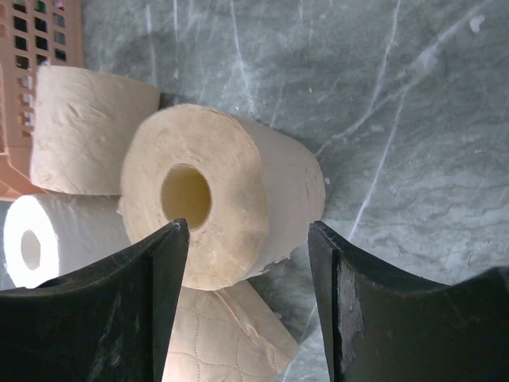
**Is the white roll at (56,234) left or right of the robot hand?**
left

**What's the approach-axis offset to the white roll at (56,234) from the fingertips? I need it in mm.**
60mm

**Looking down the gripper's axis, how far ahead of the tips is the tan quilted paper towel roll at (244,183)? I need it in mm.**
25mm

